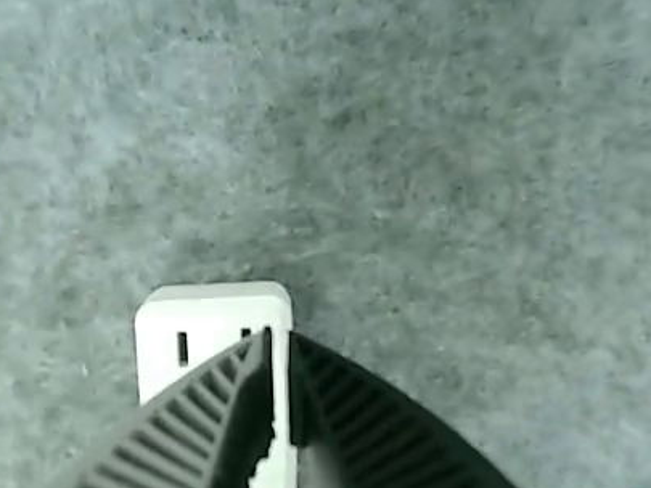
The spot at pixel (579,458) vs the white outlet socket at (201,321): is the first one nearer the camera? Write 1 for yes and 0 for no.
0
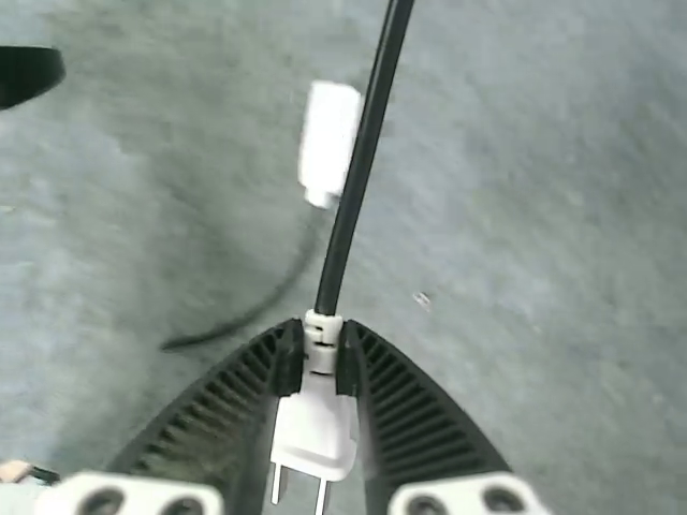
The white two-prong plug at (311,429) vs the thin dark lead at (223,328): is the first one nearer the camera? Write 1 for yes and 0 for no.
1
